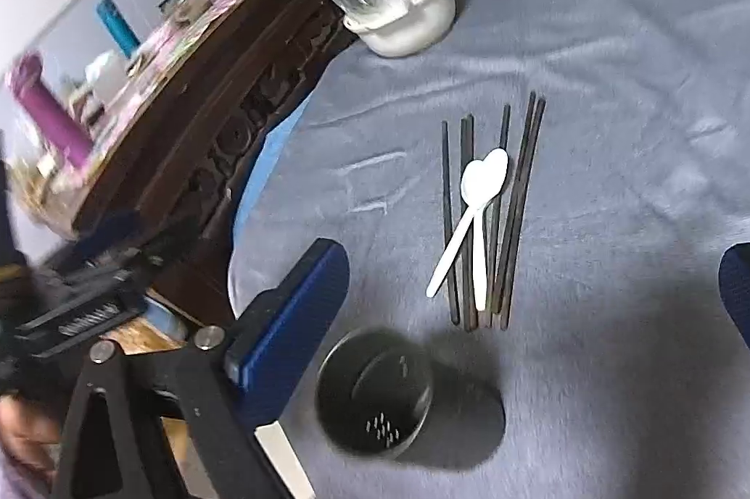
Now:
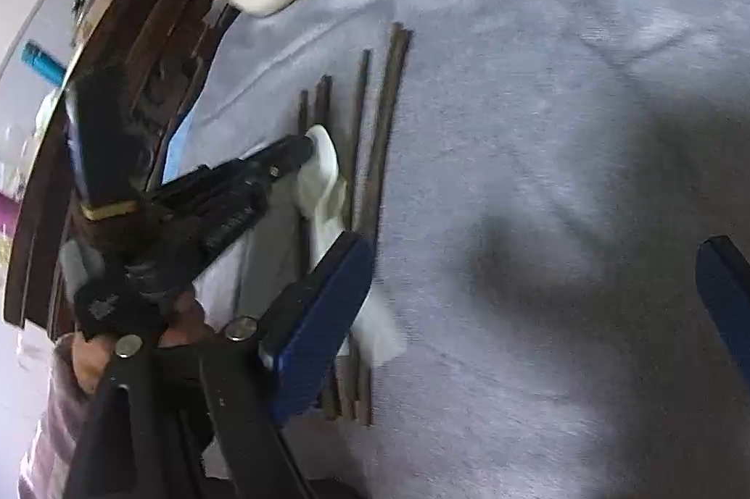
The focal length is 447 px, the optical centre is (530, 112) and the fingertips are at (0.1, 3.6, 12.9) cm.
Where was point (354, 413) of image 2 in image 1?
[493, 323]
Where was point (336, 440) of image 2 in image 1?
[472, 345]
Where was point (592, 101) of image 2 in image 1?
[668, 154]
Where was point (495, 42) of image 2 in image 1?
[608, 116]
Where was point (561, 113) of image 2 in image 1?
[651, 157]
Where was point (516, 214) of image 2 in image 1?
[622, 208]
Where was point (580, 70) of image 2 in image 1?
[661, 137]
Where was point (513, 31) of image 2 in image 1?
[619, 111]
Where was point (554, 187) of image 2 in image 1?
[646, 196]
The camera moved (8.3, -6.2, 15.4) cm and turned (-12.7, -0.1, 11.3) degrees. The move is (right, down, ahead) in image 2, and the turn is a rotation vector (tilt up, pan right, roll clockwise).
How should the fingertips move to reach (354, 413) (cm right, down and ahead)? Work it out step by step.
Same point in image 1: (493, 323)
Lens distortion: too large to triangulate
Depth by eye ≈ 17.2 cm
Right of the camera ≈ -8.8 cm
Down from the camera ≈ 14.9 cm
Offset = (right, down, depth) − fingertips = (-8.8, 14.9, 17.2) − (0.1, 3.6, 12.9) = (-8.9, 11.3, 4.3) cm
Between the fingers? no
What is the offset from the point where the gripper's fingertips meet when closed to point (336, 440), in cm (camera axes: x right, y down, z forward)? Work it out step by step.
Same point in image 1: (472, 345)
Lens distortion: too large to triangulate
Depth by eye ≈ 16.8 cm
Right of the camera ≈ -10.1 cm
Down from the camera ≈ 17.0 cm
Offset = (right, down, depth) − fingertips = (-10.1, 17.0, 16.8) − (0.1, 3.6, 12.9) = (-10.2, 13.4, 3.9) cm
Between the fingers? no
